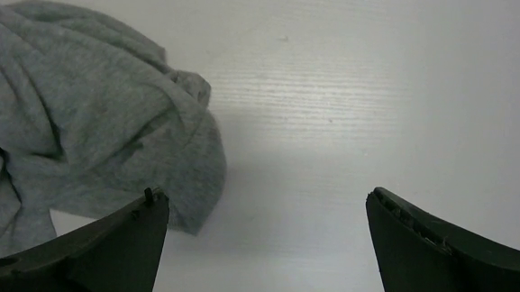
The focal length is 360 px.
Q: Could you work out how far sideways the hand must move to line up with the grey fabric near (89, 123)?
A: Looks like 11.9 centimetres left.
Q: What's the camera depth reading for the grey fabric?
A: Roughly 23.6 centimetres.
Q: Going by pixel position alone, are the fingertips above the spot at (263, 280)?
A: Yes.
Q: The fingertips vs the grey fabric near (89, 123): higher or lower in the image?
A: In the image, the fingertips appear lower than the grey fabric near (89, 123).
